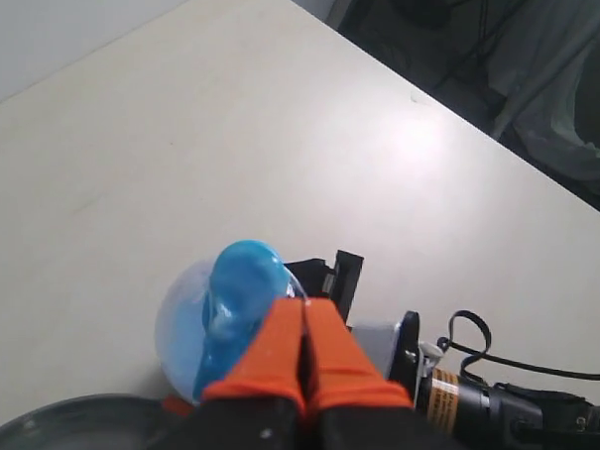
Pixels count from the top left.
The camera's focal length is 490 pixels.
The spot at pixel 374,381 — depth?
8.3 centimeters
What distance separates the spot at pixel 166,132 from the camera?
53.3 centimeters
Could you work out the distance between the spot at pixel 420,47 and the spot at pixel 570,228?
155.2 centimeters
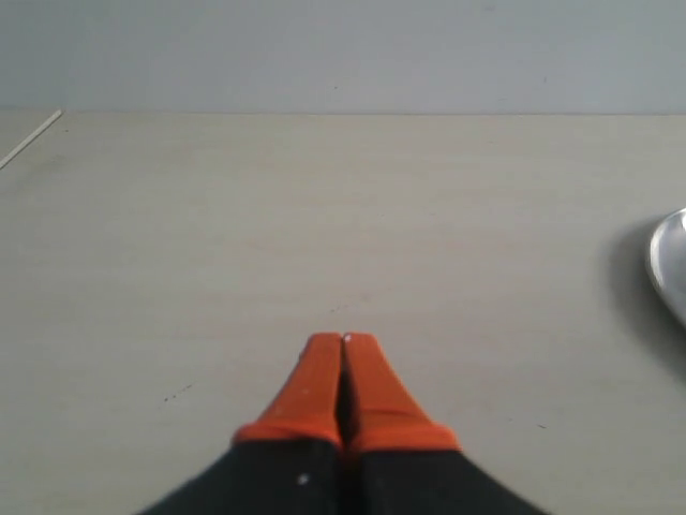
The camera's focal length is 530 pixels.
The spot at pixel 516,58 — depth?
62.2 centimeters
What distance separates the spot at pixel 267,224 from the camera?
46.9 centimeters
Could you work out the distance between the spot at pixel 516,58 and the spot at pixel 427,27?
11.3 centimeters
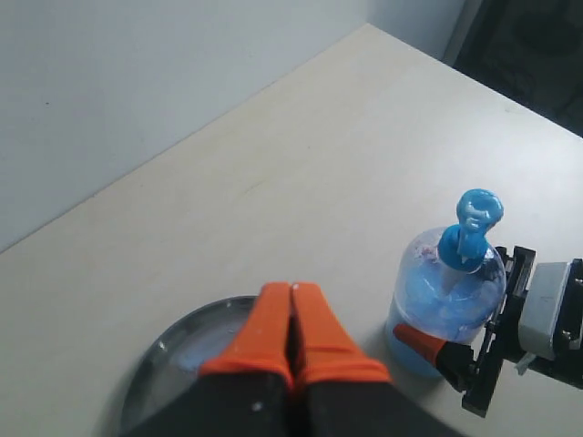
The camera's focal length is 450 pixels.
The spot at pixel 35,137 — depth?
49.6 centimeters
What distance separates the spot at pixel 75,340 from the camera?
49.9 centimeters
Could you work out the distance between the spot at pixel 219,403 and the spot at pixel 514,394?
53.4 centimeters
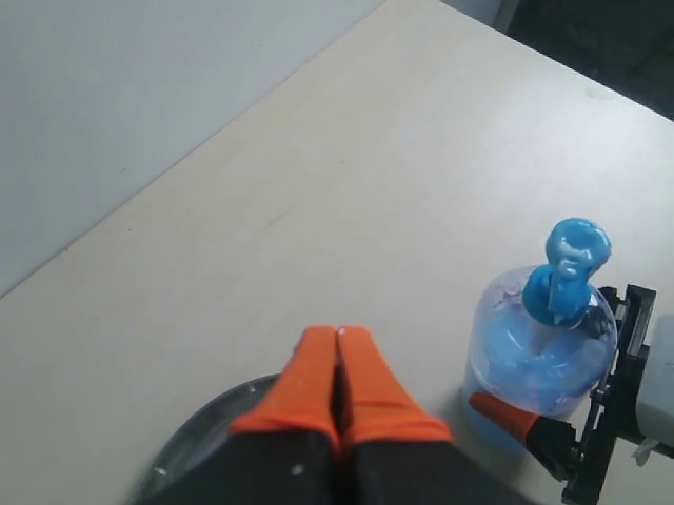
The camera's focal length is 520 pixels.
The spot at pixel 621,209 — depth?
62.0 centimeters
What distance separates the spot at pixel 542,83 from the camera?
72.8 centimeters
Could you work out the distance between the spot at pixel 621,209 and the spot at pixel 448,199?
20.7 centimeters
